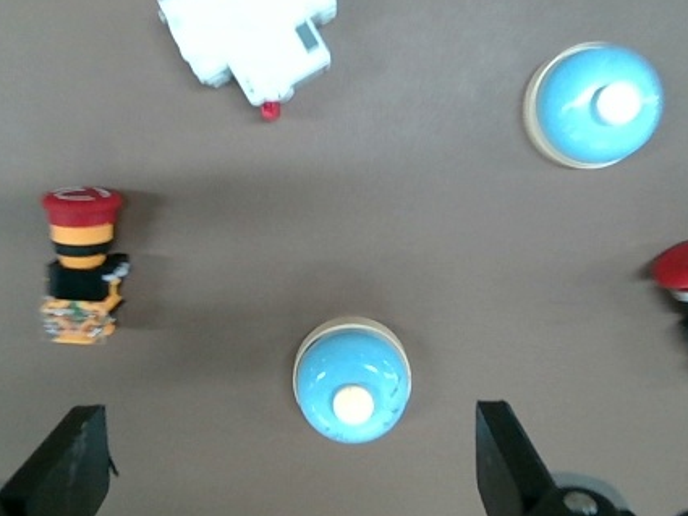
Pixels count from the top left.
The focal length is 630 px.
Find the true width of the blue bell.
60 millimetres.
